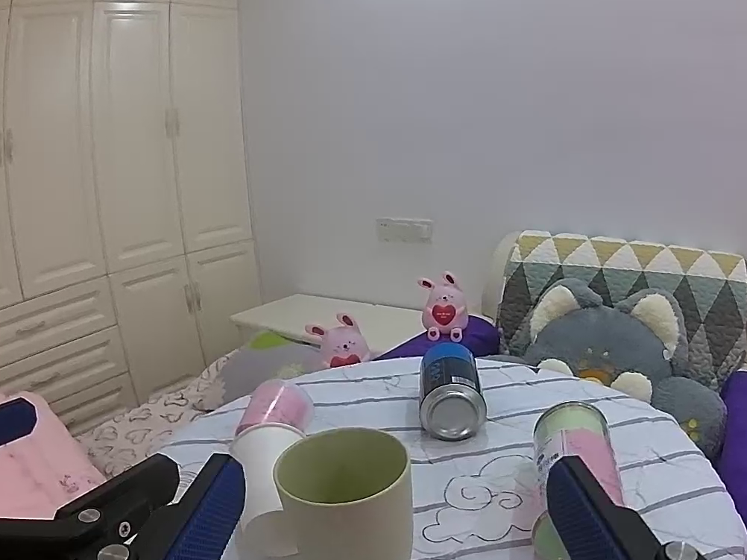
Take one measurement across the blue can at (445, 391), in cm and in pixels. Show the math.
Real span ≈ 5.9 cm
Endpoints: (420, 391), (481, 391)
Apparent span = 481 - 420 = 61 px
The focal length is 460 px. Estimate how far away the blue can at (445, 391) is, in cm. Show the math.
Depth = focal length * real span / apparent span = 460 * 5.9 / 61 = 44.5 cm
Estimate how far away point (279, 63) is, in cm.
174.2
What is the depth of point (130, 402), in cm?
184.0
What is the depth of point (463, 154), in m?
1.382
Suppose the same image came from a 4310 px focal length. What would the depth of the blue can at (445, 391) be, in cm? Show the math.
Depth = focal length * real span / apparent span = 4310 * 5.9 / 61 = 416.9 cm
